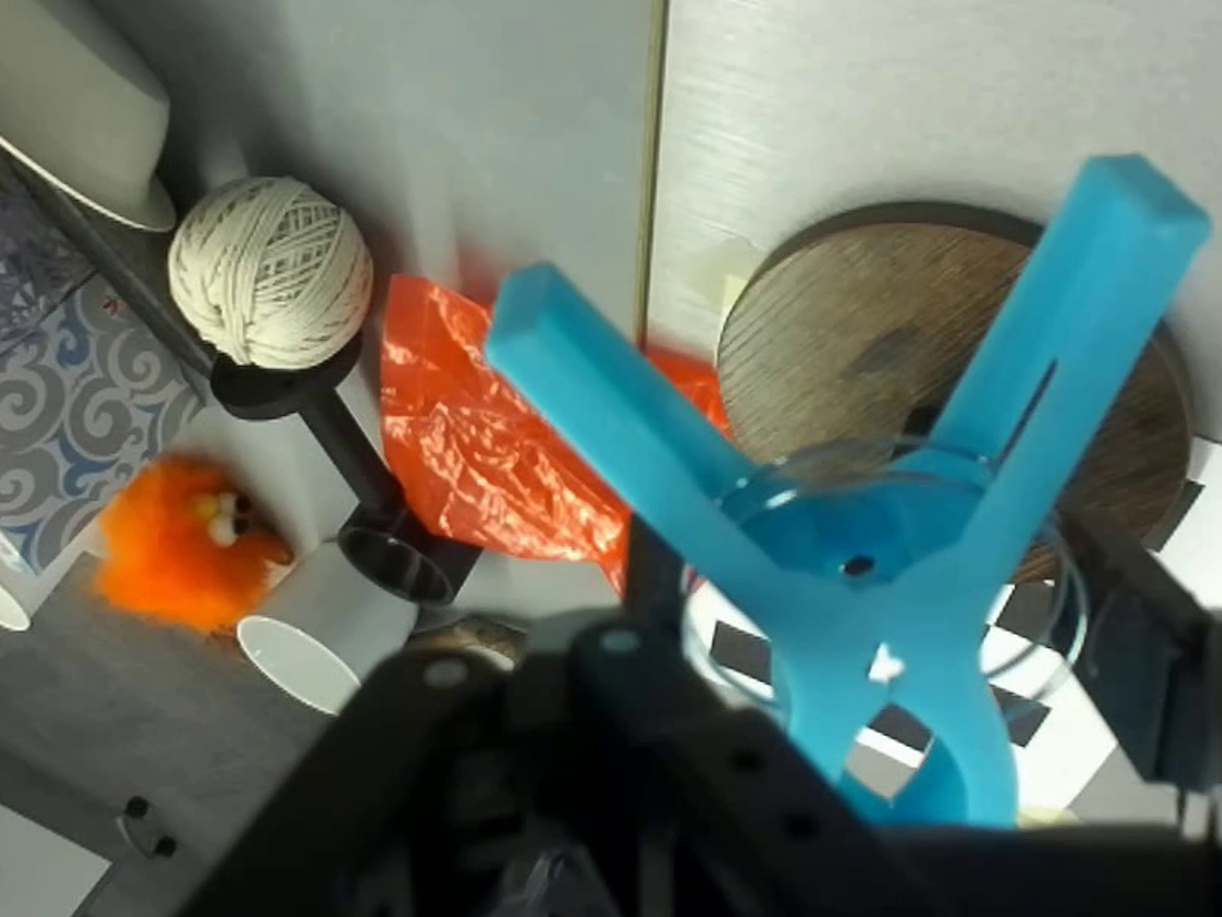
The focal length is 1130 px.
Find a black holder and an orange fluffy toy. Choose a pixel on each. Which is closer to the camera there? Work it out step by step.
Black holder: at (413, 562), depth ≈ 60.2 cm
Orange fluffy toy: at (195, 547), depth ≈ 67.5 cm
Depths: 60.2 < 67.5
Closer: black holder
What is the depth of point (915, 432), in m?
0.40
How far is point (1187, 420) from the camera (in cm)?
35.7
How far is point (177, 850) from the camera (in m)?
4.93
